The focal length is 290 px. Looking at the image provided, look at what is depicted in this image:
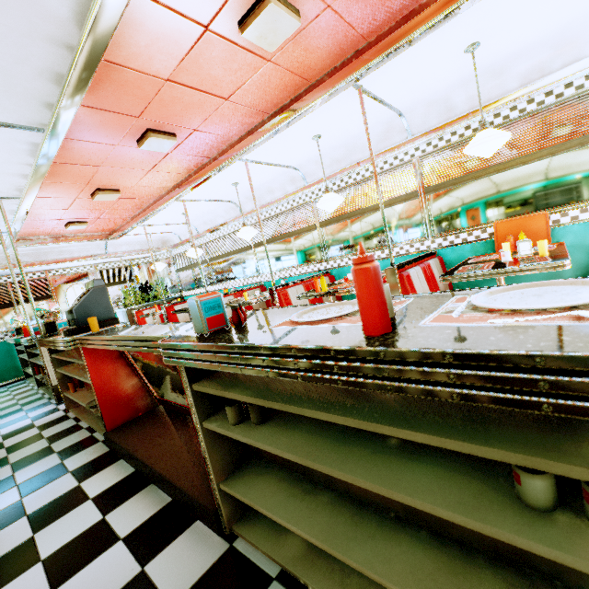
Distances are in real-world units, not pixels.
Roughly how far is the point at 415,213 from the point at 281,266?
3.13 meters

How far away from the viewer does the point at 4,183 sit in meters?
3.61

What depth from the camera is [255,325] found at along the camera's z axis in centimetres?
131

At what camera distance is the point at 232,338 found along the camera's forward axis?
114 cm

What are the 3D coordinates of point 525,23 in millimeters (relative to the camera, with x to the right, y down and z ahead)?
(2197, -2583, 2807)

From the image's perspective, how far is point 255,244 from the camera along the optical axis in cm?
707

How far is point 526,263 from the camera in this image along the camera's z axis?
2.68 meters

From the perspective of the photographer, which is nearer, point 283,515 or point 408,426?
point 408,426

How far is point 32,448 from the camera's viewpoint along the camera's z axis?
131 inches

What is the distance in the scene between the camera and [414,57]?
2.95 metres

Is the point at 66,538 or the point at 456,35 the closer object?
the point at 66,538

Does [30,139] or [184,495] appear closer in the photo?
[184,495]

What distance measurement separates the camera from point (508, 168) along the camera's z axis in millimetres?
3766

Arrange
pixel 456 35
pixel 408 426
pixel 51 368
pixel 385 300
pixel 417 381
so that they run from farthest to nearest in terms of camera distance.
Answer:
pixel 51 368 > pixel 456 35 > pixel 408 426 > pixel 385 300 > pixel 417 381

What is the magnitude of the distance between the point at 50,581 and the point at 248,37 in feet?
12.2

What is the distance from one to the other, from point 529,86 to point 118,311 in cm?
1036

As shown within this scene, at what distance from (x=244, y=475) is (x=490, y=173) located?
4.48 metres

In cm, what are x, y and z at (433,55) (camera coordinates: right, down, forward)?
(142, -242, 299)

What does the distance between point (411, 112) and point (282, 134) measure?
1.85 metres

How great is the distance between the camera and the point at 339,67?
296 cm

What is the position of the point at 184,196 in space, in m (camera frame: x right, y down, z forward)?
(-2.14, -1.90, 5.72)

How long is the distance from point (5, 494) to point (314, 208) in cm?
554

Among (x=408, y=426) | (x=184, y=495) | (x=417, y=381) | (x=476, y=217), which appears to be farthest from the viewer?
(x=476, y=217)
